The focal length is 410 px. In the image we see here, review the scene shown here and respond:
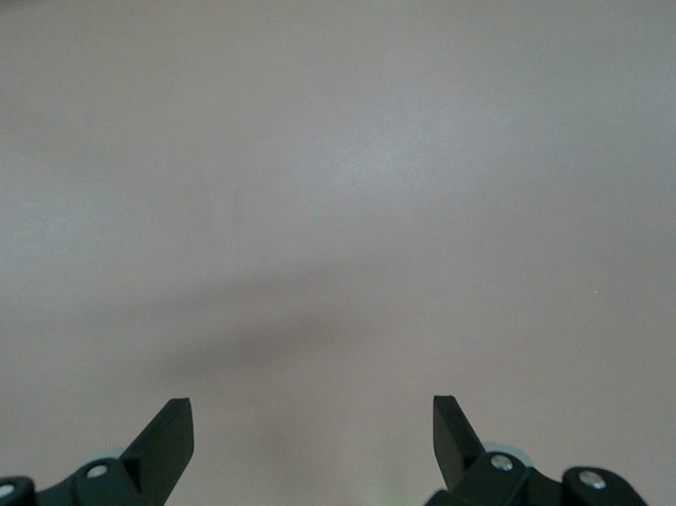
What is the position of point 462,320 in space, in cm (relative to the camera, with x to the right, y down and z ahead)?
(20.3, 11.0, 66.2)

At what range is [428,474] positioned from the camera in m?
0.680

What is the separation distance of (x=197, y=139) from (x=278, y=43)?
0.192 meters

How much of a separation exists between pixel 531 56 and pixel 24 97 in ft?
2.541

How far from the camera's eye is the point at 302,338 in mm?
670

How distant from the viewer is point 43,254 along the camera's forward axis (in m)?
0.644

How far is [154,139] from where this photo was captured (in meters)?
0.638

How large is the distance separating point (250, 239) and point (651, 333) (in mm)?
663

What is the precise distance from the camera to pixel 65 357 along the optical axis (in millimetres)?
660

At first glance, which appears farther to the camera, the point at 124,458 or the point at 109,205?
the point at 109,205

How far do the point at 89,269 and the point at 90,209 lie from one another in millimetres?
96

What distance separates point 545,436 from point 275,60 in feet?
2.433

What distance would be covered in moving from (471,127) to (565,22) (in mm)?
204

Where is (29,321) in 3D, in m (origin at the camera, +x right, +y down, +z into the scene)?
(-0.495, 0.110, 0.652)

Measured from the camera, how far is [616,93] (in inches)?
24.20

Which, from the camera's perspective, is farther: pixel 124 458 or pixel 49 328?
pixel 49 328

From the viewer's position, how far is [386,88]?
24.55 inches

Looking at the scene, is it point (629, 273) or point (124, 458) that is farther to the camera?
point (629, 273)

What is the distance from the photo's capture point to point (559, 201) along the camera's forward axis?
637 mm

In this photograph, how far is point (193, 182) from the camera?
25.37 inches

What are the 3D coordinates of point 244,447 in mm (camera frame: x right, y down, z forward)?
(-155, 324, 676)
